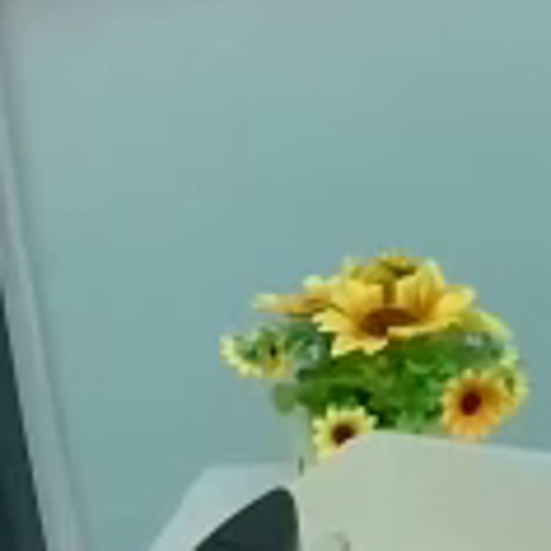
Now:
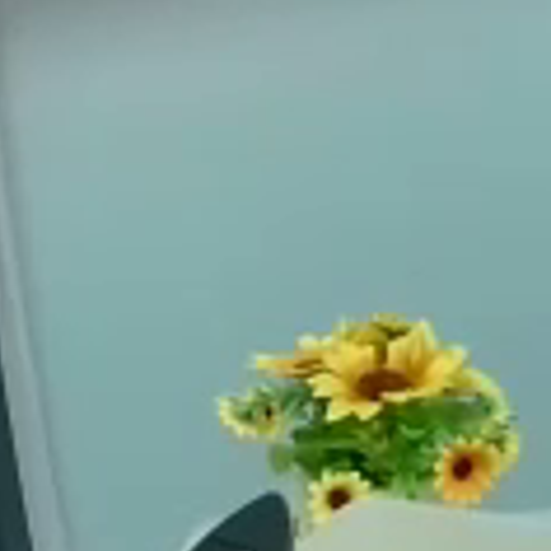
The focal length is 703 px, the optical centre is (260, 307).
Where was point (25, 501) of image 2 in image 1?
[30, 453]
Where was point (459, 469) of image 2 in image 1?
[467, 403]
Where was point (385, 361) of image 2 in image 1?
[392, 299]
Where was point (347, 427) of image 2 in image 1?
[353, 362]
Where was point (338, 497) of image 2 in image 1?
[343, 432]
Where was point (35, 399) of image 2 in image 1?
[39, 350]
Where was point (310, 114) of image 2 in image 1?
[316, 62]
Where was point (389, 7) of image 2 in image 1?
out of view
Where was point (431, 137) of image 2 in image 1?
[439, 86]
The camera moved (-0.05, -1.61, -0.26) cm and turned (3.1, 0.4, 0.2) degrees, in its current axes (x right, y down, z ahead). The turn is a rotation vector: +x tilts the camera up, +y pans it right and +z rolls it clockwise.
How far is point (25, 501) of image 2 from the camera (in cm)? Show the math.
Same point in image 1: (30, 453)
Lens distortion: too large to triangulate
Estimated depth: about 98.1 cm
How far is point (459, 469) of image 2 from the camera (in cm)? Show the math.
Same point in image 1: (467, 403)
Lens distortion: too large to triangulate
Estimated depth: about 33.6 cm
